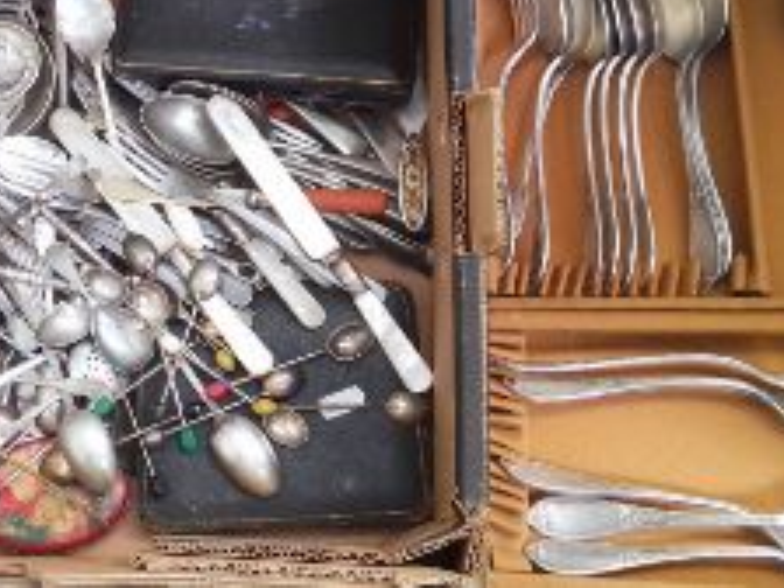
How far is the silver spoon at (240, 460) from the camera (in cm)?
96.3
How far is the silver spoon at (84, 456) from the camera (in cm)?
97.7
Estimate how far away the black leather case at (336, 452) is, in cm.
97.0
